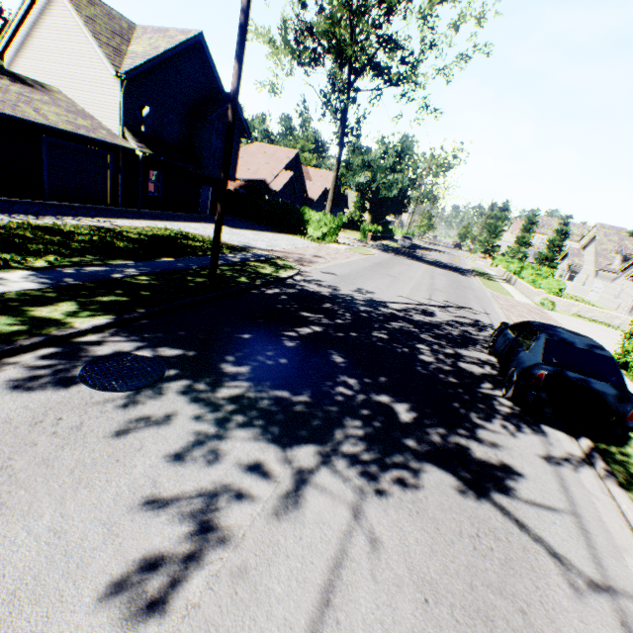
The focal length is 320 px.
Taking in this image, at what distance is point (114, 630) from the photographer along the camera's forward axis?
222 cm

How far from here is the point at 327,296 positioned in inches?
460

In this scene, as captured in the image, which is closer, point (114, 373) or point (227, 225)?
point (114, 373)

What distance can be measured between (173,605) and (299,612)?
38.6 inches

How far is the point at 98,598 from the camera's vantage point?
2.36 meters

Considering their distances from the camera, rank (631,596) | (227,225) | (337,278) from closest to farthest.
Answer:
(631,596) → (337,278) → (227,225)

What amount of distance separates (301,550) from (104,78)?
951 inches

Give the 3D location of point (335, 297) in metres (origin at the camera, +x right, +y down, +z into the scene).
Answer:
(0.72, -0.72, 11.79)

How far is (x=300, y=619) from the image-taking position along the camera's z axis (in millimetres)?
2521

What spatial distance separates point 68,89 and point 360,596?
27.0 metres

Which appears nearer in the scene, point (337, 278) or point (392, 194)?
point (337, 278)

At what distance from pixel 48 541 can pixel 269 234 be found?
2280cm

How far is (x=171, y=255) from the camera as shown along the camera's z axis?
11.7m

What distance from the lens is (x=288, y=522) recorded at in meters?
3.25

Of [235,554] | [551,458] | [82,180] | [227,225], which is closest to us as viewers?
[235,554]

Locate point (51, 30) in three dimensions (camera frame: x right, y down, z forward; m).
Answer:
(-15.16, -16.41, 18.14)

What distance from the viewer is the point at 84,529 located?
276cm

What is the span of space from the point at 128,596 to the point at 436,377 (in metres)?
6.51

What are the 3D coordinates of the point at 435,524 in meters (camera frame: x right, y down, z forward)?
(1.37, 2.39, 3.63)

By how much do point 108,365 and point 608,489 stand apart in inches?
317

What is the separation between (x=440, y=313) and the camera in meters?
13.2

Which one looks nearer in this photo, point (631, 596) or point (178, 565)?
point (178, 565)

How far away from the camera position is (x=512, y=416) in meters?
6.43
